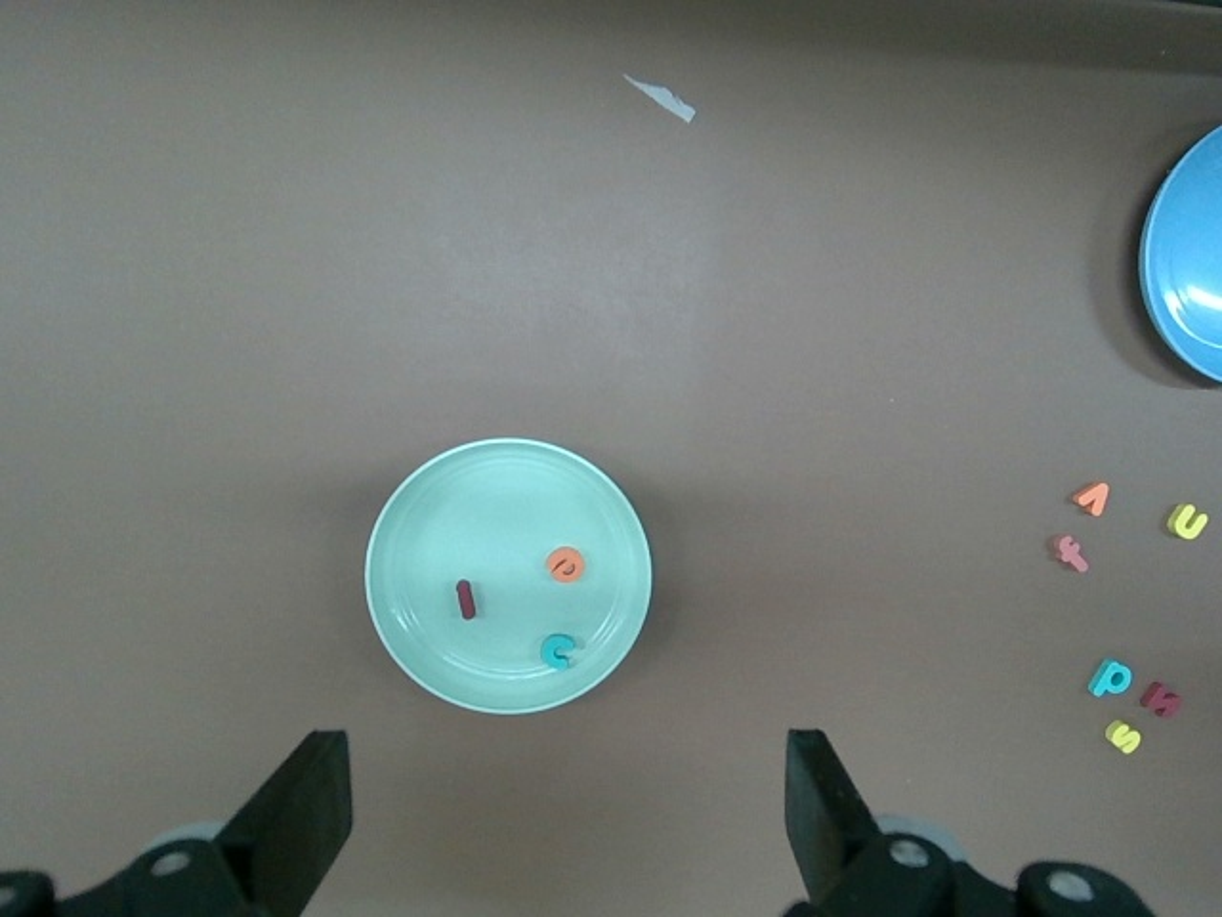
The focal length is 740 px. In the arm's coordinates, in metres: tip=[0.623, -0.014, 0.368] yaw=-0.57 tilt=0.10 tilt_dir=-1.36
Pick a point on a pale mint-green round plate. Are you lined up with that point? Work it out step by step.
Pale mint-green round plate: at (482, 514)
Going straight down, the gripper lands at: (566, 474)
Offset right in the picture ≈ -0.060 m
Offset up in the picture ≈ -0.028 m
Picture right, in the arm's axes = (cos(yaw), sin(yaw)) = (cos(-0.57), sin(-0.57)) = (0.842, -0.540)
Picture up, in the arm's axes = (-sin(yaw), cos(yaw)) = (0.540, 0.842)
Move = offset right × picture right + offset up × picture up = -0.060 × (0.842, -0.540) + (-0.028) × (0.540, 0.842) = (-0.066, 0.009) m
Goal = tip + move = (0.623, -0.014) + (-0.066, 0.009) = (0.557, -0.005) m
Distance to move = √((-0.066)² + 0.009²) = 0.067 m
Lined up (within 0.02 m)? 0.067 ≥ 0.02, so no
